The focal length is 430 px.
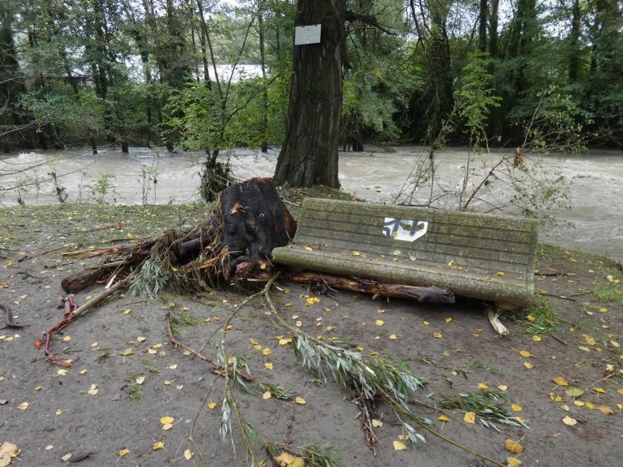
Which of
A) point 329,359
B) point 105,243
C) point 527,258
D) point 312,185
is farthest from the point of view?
point 312,185

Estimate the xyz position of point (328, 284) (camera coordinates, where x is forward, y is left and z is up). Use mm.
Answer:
(4105, -167, -490)

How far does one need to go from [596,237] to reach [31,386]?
10035 millimetres

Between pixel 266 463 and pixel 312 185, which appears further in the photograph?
pixel 312 185

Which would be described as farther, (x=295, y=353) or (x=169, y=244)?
(x=169, y=244)

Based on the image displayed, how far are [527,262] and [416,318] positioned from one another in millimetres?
1085

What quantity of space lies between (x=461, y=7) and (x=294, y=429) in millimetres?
24189

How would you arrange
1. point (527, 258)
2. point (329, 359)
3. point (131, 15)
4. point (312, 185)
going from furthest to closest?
point (131, 15) > point (312, 185) > point (527, 258) > point (329, 359)

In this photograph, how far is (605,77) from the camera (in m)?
18.3

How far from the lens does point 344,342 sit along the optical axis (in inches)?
127

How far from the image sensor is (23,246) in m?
5.37

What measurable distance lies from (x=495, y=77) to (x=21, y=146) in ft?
79.2

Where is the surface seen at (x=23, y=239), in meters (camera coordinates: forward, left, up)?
(5.65, 3.81, -0.07)

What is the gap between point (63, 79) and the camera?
18.7 m

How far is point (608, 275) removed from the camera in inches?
194

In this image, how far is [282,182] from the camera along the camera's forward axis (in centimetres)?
728

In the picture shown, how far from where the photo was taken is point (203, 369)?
2893 mm

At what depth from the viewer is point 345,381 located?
2.68m

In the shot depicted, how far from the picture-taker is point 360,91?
15.1 metres

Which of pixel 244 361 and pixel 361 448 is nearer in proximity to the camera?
pixel 361 448

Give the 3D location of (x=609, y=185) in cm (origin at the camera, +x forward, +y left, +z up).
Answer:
(1351, -940, 151)

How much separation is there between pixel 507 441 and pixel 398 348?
1.05m

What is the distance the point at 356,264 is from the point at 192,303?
154 centimetres
